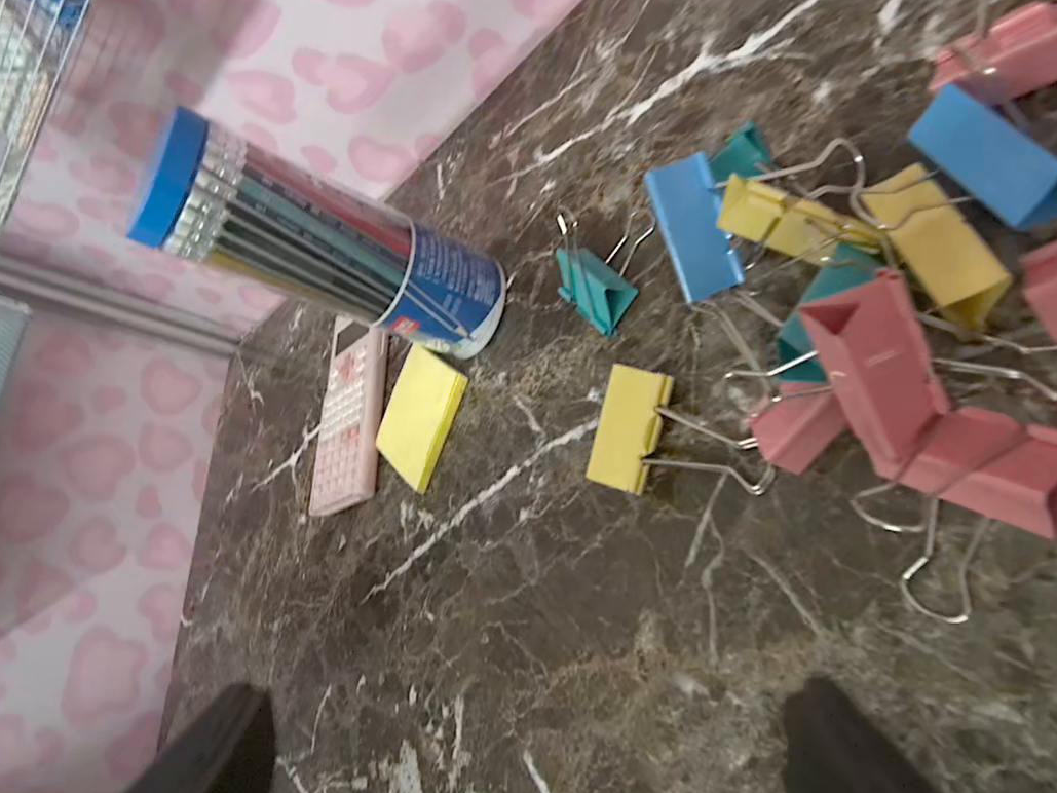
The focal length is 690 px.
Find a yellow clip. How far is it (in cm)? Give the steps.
Pixel: (958, 269)
Opposite edges: (884, 181), (990, 312)
Apparent size = sqrt((990 - 884)^2 + (312 - 181)^2) = 169 px
Real size: about 5.0 cm
Distance = focal length * real size / apparent size = 690 * 5.0 / 169 = 20.4 cm
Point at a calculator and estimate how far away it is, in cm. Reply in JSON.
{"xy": [355, 376], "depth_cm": 54.0}
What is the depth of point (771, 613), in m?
0.248
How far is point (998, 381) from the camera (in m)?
0.215
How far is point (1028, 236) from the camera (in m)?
0.221
